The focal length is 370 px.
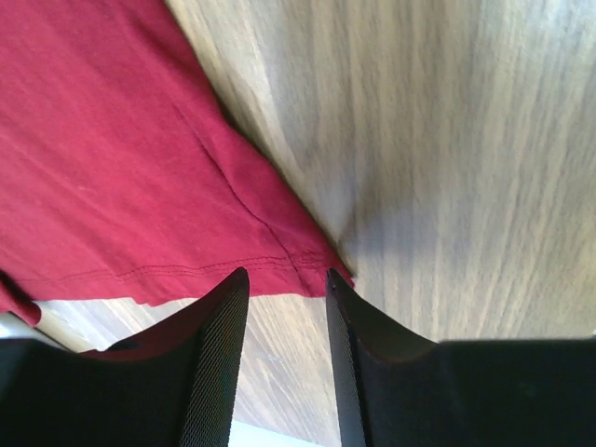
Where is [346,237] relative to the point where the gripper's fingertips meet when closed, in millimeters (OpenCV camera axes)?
(25, -15, 1)

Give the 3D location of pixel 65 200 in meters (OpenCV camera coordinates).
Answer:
(-0.123, -0.014, 0.188)

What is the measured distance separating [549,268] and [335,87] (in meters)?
0.099

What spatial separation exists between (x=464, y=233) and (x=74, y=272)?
24.7cm

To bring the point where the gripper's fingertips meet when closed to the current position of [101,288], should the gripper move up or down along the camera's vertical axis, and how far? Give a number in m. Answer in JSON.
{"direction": "down", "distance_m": 0.023}

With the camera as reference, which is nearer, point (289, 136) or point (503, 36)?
point (503, 36)

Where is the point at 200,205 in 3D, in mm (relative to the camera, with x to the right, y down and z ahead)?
(-43, -10, 159)

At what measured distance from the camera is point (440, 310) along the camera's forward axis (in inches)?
6.47

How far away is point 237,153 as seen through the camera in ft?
0.422

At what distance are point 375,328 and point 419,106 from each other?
0.206ft

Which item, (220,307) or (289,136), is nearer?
(220,307)

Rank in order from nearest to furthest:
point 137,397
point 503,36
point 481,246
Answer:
1. point 137,397
2. point 503,36
3. point 481,246

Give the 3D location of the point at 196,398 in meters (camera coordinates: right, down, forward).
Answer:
(-0.022, 0.035, 0.075)

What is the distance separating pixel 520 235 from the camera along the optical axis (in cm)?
12.3

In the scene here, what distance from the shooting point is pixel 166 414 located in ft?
0.201

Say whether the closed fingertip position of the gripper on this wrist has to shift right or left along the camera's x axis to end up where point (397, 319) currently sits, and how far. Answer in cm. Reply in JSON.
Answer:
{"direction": "right", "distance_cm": 5.4}

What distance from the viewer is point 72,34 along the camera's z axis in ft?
0.387

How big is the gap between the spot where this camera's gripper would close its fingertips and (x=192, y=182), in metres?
0.053

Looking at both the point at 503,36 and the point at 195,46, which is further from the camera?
the point at 195,46

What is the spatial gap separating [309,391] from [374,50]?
256mm

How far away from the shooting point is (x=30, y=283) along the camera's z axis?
28.6cm

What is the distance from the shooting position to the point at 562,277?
0.130 meters

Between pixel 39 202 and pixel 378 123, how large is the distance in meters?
0.189

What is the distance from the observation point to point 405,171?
0.119 metres

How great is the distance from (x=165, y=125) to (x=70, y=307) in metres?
0.261

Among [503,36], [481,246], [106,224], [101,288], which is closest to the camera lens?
[503,36]

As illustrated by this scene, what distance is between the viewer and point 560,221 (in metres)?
0.115
